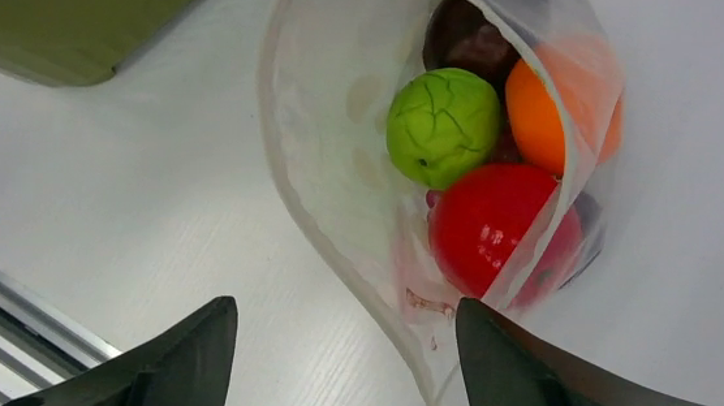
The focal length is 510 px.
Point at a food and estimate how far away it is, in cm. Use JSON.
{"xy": [444, 117], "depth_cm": 29.2}
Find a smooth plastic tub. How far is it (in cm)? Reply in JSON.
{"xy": [54, 7], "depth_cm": 28.7}
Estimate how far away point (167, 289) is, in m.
0.401
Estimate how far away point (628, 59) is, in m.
0.376
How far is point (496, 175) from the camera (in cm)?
28.2
